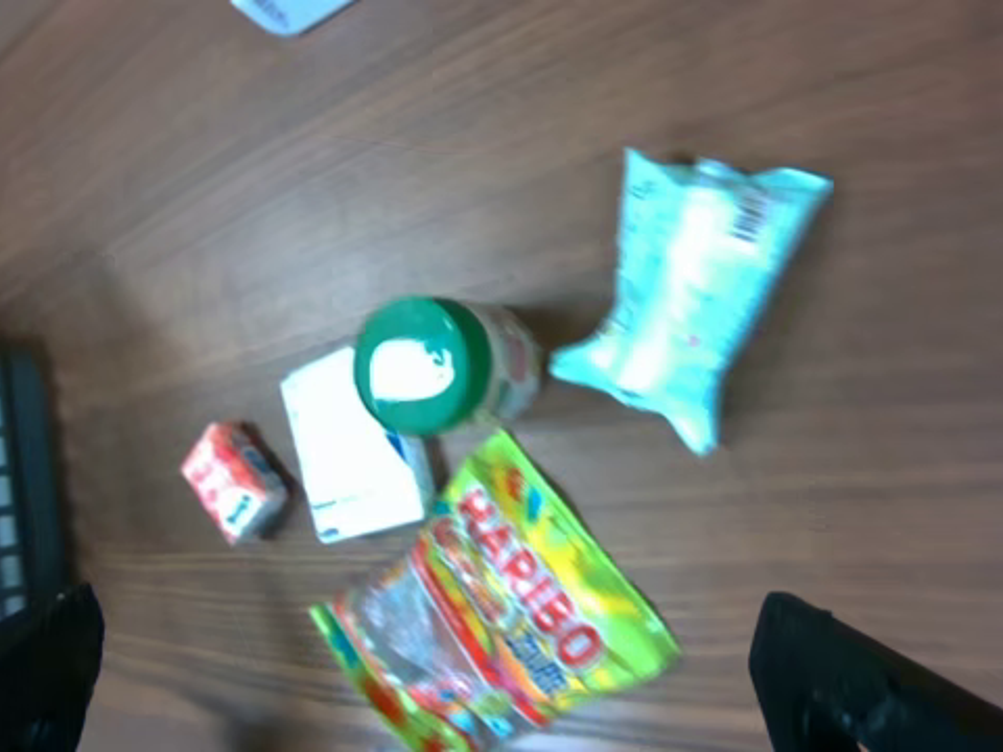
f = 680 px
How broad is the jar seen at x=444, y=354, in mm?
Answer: 59 mm
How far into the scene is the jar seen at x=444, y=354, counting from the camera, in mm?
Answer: 304 mm
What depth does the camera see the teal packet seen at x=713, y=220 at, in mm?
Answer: 289 mm
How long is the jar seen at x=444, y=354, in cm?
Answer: 9.6 cm
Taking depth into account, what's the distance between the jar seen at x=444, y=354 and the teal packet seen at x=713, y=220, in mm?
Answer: 129 mm
